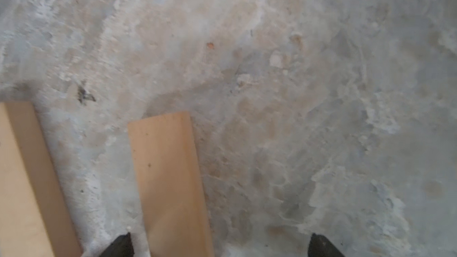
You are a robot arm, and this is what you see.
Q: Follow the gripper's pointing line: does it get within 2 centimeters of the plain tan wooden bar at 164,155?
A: no
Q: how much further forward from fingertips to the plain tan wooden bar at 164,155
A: approximately 16 millimeters
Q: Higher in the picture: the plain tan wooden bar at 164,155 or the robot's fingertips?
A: the plain tan wooden bar at 164,155
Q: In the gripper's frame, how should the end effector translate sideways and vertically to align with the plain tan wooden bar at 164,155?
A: 22 millimeters to the left and 32 millimeters up
